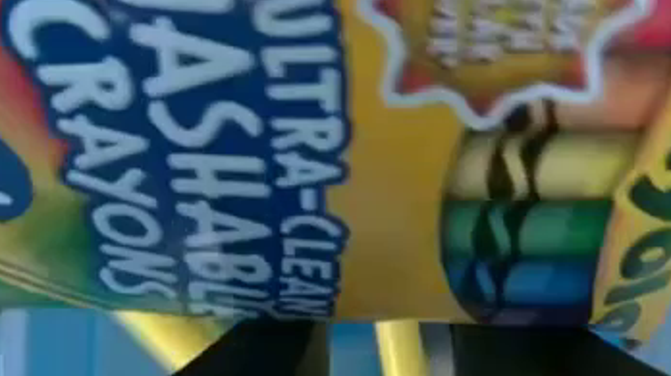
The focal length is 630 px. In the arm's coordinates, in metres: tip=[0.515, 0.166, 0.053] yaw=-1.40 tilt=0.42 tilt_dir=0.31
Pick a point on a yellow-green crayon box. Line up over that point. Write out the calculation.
Yellow-green crayon box: at (346, 62)
Where the gripper would land: (391, 287)
Error right in the picture ≈ -0.006 m
Error up in the picture ≈ 0.025 m
Picture right, in the arm's axes = (cos(yaw), sin(yaw)) = (cos(-1.40), sin(-1.40)) = (0.170, -0.985)
Picture up, in the arm's axes = (-sin(yaw), cos(yaw)) = (0.985, 0.170)
Move = error right · picture right + error up · picture up = -0.006 · (0.170, -0.985) + 0.025 · (0.985, 0.170) = (0.024, 0.010) m
Goal = tip + move = (0.515, 0.166) + (0.024, 0.010) = (0.539, 0.176) m
Length of the move = √(0.024² + 0.010²) = 0.026 m
Already lined up (within 0.02 m)? 0.026 ≥ 0.02, so no
